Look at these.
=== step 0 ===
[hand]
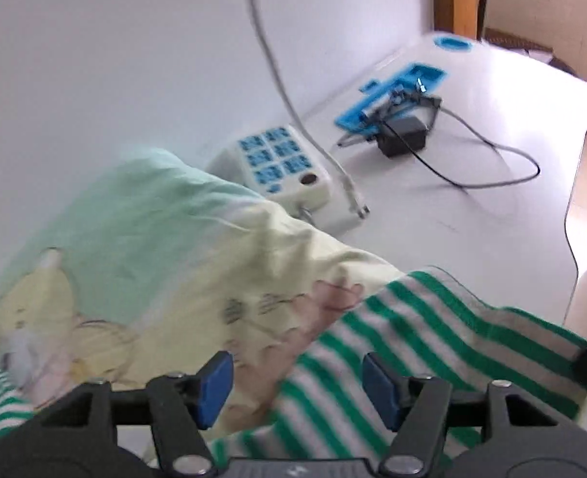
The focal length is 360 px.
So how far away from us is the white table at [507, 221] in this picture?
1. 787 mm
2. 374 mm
2

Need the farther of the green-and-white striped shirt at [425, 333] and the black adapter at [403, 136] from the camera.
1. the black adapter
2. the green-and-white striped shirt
1

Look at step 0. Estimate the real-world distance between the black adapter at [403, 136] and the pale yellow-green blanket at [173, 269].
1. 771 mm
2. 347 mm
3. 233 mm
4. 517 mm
2

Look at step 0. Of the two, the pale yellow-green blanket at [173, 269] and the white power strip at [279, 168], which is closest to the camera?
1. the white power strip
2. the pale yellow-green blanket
2

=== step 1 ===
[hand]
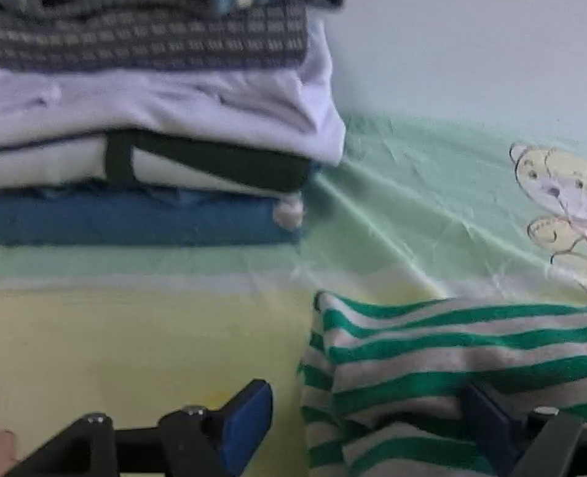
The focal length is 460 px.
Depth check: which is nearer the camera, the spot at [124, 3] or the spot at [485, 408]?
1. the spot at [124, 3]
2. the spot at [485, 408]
2

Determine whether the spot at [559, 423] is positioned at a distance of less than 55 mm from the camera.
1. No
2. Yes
1

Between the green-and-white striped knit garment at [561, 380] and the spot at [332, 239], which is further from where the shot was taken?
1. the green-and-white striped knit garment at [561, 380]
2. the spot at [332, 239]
2

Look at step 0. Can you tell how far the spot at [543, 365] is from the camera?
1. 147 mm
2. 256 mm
1

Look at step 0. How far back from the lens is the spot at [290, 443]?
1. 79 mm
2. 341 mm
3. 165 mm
3

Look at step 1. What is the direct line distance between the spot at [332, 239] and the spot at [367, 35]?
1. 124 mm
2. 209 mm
2

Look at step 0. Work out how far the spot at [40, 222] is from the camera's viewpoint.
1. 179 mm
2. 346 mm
2

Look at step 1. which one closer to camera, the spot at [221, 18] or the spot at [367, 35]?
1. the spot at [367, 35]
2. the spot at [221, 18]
2

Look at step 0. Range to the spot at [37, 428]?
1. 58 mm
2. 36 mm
1

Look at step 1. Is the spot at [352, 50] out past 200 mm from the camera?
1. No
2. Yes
2

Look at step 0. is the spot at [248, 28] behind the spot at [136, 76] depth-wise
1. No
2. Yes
2

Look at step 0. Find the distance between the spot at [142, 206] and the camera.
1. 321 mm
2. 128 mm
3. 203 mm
1

